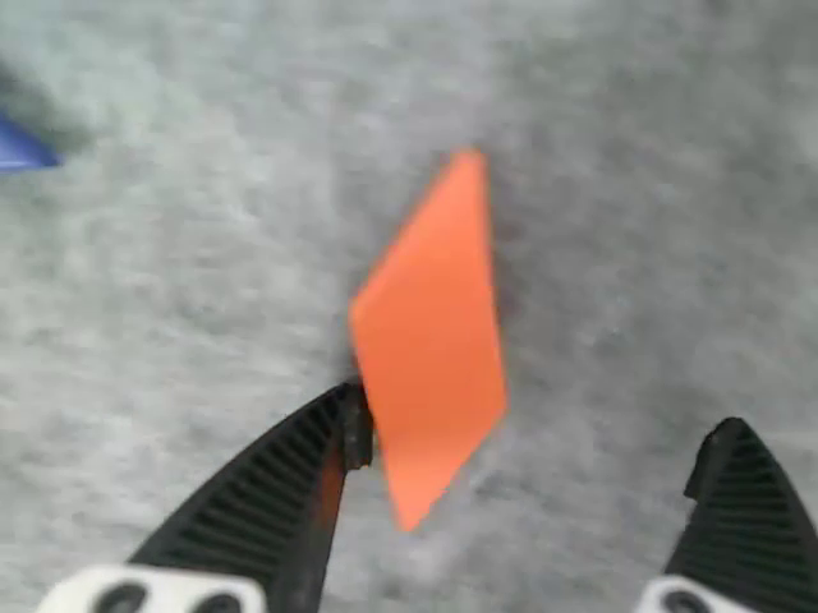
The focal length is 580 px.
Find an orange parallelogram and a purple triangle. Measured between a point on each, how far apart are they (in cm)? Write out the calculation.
Orange parallelogram: at (432, 342), depth ~ 11.0 cm
Purple triangle: at (19, 147), depth ~ 9.6 cm
Gap across the image ~ 7.6 cm
Depth gap = 11.0 - 9.6 = 1.4 cm
Distance = sqrt(gap across the image**2 + depth gap**2) = sqrt(7.6**2 + 1.4**2) = 7.7 cm
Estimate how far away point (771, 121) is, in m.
0.096
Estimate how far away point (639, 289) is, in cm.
10.7
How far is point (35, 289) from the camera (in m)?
0.111
